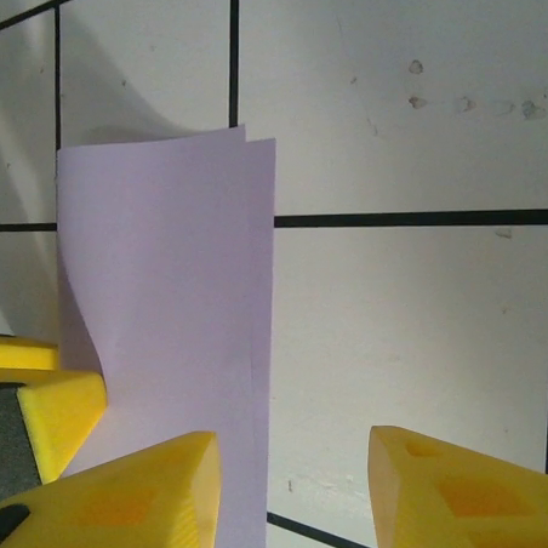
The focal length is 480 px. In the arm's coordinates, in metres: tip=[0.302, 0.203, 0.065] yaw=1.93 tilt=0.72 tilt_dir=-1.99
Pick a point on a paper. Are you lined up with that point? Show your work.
Paper: at (166, 221)
Spot straight below the gripper: (389, 398)
Offset right in the picture: about -0.084 m
Offset up in the picture: about 0.058 m
Picture right, in the arm's axes = (cos(yaw), sin(yaw)) = (cos(1.93), sin(1.93)) = (-0.352, 0.936)
Picture up, in the arm's axes = (-sin(yaw), cos(yaw)) = (-0.936, -0.352)
Move = offset right * picture right + offset up * picture up = -0.084 * (-0.352, 0.936) + 0.058 * (-0.936, -0.352) = (-0.025, -0.099) m
Target = tip + move = (0.302, 0.203) + (-0.025, -0.099) = (0.277, 0.104) m
Distance to move = sqrt((-0.025)^2 + (-0.099)^2) = 0.102 m
Lined up (within 0.02 m)? 0.102 >= 0.02, so no
